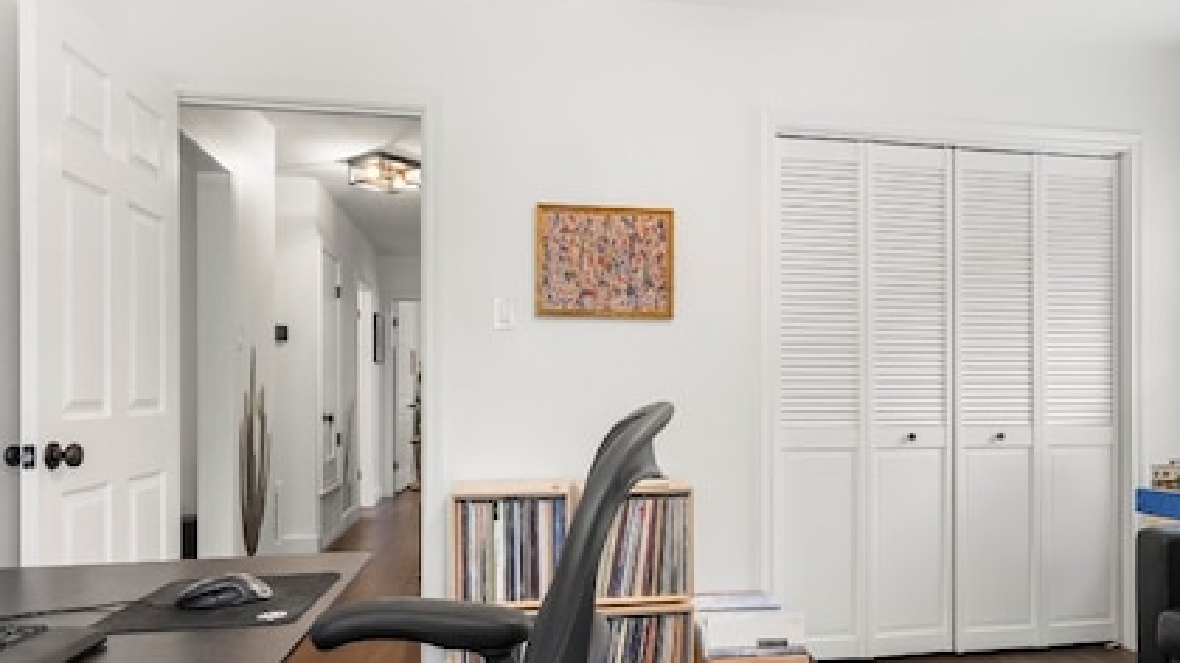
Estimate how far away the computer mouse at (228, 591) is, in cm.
131.5
